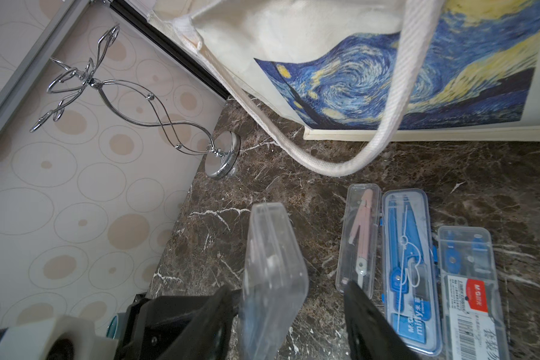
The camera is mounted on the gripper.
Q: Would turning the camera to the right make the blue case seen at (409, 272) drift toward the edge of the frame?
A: no
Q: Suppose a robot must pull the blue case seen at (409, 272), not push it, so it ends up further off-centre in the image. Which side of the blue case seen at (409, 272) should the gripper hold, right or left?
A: right
